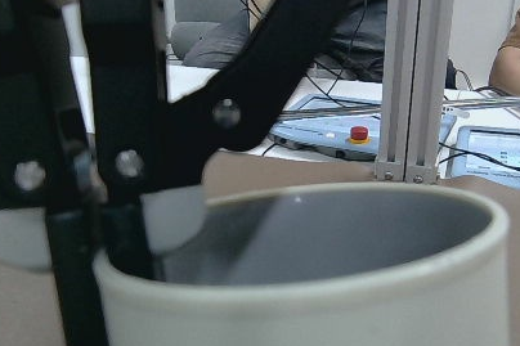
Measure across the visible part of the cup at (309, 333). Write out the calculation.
Physical span ≈ 8.5 cm
Edge pixels: (108, 333), (509, 333)
Span in the image = 509 − 108 = 401 px
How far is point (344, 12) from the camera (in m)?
0.12
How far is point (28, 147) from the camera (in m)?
0.12
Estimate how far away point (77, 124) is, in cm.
13.2
